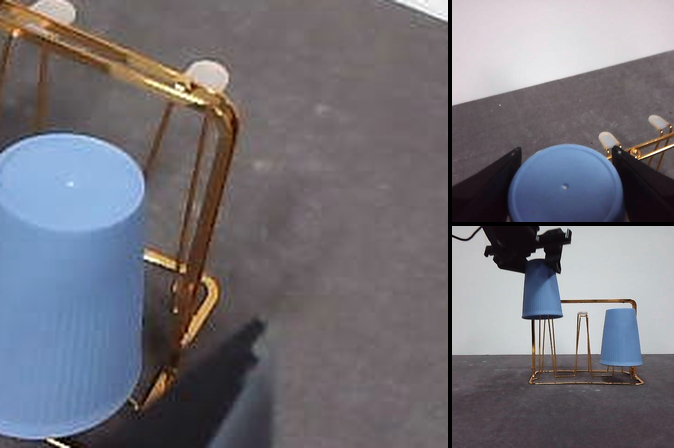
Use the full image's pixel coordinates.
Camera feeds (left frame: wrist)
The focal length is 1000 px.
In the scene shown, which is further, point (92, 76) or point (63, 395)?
point (92, 76)

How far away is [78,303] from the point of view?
1.285 feet

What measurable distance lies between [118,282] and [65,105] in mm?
275

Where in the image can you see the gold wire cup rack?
[23, 18]

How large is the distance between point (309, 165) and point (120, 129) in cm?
12.1

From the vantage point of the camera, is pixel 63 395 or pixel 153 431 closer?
pixel 153 431

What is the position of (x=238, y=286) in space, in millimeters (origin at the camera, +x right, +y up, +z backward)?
(8, -35, -567)

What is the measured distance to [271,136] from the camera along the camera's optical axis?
667 mm

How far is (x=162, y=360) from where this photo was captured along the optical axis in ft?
1.707

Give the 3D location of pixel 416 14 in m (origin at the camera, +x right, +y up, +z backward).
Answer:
(0.159, 0.177, -0.820)

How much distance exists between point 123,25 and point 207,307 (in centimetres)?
25.9

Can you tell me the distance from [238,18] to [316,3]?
3.08 inches

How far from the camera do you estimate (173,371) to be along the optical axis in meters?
0.514

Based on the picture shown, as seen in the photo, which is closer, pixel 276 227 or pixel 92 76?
pixel 276 227

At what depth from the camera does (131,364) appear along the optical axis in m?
0.442

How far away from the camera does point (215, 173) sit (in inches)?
16.91

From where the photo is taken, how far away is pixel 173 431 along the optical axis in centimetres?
9.9

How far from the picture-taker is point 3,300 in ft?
1.291
